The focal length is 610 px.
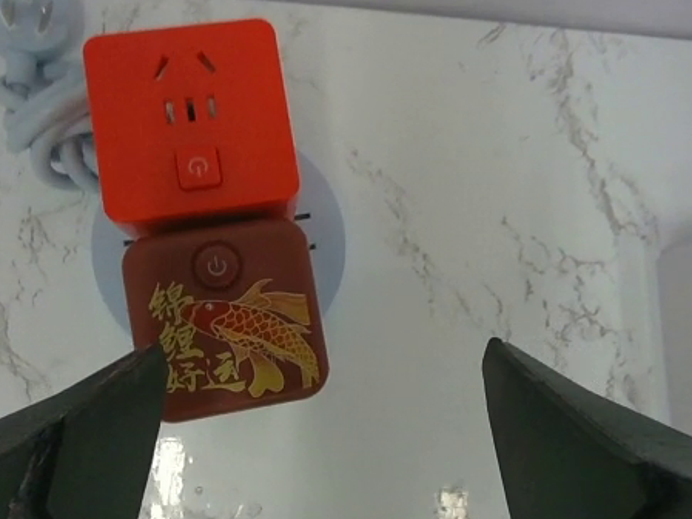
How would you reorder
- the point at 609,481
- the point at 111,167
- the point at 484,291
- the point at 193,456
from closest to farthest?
1. the point at 609,481
2. the point at 111,167
3. the point at 193,456
4. the point at 484,291

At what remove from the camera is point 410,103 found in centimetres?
28.8

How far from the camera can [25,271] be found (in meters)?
0.259

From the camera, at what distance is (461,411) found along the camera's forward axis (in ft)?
0.883

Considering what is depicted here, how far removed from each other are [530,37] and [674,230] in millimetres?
116

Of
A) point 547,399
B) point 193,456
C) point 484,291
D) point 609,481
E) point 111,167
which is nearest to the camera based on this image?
point 609,481

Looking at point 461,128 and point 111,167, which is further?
point 461,128

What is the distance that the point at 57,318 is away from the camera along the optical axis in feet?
0.844

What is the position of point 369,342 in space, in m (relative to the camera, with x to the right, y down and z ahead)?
(0.010, 0.037, 0.269)

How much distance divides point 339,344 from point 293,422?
4.0cm

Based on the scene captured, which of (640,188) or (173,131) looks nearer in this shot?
(173,131)

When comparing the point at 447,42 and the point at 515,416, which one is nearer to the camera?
the point at 515,416

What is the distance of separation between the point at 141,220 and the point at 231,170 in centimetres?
3.2

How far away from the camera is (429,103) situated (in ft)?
0.950

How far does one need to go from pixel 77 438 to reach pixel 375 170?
207mm

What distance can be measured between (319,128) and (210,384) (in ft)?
0.468

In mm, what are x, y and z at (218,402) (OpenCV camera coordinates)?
(-40, 44, 184)

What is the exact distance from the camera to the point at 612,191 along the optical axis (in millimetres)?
293

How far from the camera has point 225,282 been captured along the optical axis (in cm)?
18.7

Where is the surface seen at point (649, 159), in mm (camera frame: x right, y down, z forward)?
(147, -48, 297)

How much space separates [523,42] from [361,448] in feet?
0.683

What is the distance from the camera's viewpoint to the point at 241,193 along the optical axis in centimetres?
18.4

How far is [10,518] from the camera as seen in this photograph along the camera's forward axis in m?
0.075
